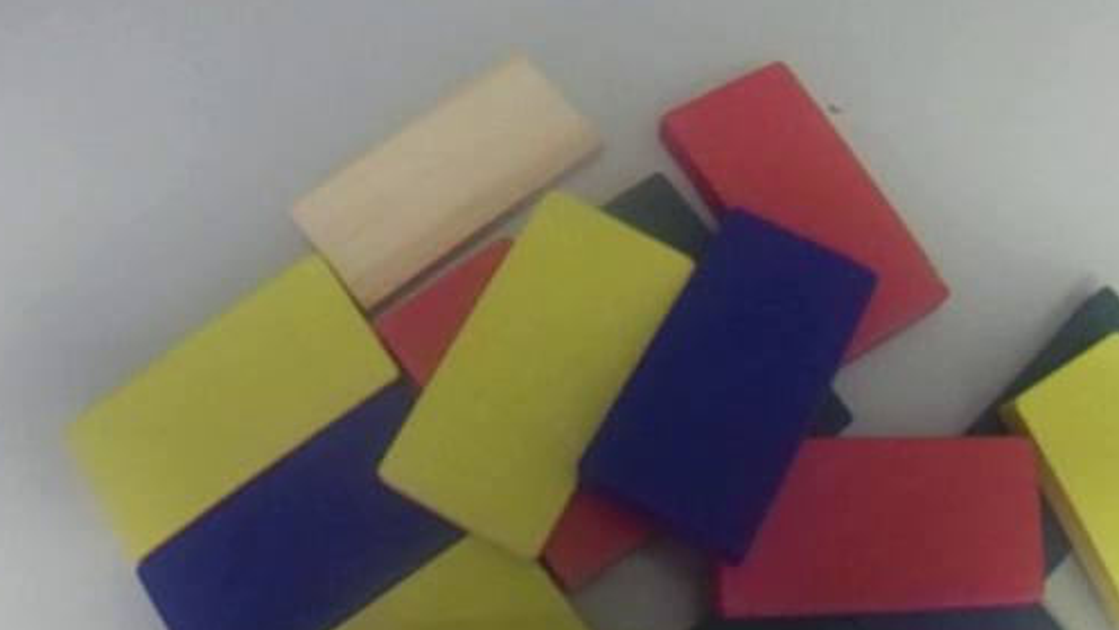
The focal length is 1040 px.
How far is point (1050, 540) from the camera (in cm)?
12.6
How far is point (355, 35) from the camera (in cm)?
14.3
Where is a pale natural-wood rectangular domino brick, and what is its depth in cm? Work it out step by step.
Location: (501, 136)
Opposite edges: (327, 260), (560, 96)
Apparent size = sqrt((560 - 327)^2 + (260 - 96)^2) = 285 px
Real size: about 3.9 cm
Distance = focal length * real size / apparent size = 1040 * 3.9 / 285 = 14.2 cm
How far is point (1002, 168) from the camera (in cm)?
14.3
